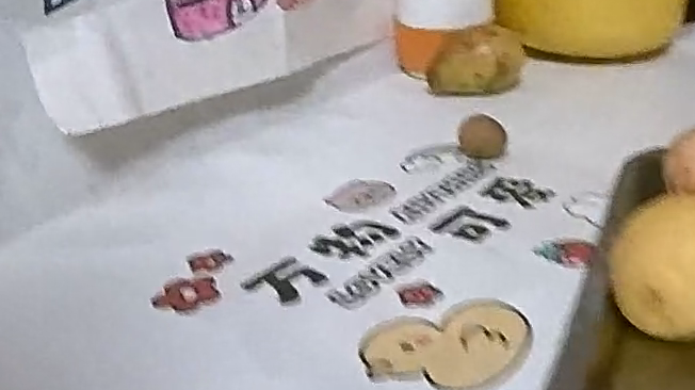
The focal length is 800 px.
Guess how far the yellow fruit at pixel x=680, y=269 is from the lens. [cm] Approximately 27.9 cm.
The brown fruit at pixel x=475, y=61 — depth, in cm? Approximately 55.7 cm.
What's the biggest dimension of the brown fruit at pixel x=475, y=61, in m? Approximately 0.074 m.
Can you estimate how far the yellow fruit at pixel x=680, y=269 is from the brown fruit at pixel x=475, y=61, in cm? Approximately 32.5 cm.
